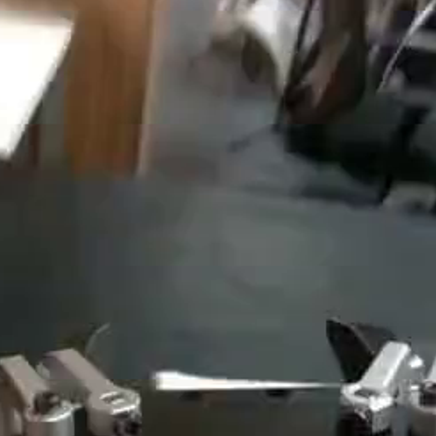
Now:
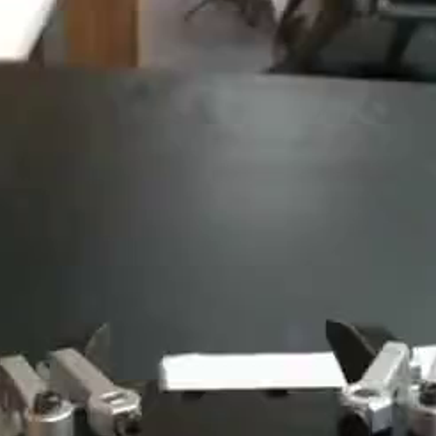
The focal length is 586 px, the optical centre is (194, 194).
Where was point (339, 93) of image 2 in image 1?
[373, 231]
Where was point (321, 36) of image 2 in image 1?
[328, 111]
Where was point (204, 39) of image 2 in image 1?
[203, 89]
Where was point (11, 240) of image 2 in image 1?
out of view
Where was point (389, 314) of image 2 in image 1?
out of view
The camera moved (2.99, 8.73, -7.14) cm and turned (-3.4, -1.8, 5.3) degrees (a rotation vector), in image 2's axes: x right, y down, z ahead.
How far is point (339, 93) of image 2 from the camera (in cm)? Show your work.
Match in image 1: (373, 231)
Lens distortion: small
With the camera's turn undone = (373, 231) rotated by (3.4, 1.8, -5.3) degrees = (394, 179)
Parallax in y = 179 - 93 = 86 px
Pixels from centre = 179 - 194 = -15 px
Depth = (focal length × move down - pixels from centre × move ahead) / parallax = (586 × 8.73 - (-15) × (-7.14)) / 86 = (5115.78 - 107.1) / 86 = 5008.68 / 86 = 58.2 cm
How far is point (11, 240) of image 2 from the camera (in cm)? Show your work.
Match in image 1: out of view, so can't triangulate
Estimated depth ≈ 36.2 cm
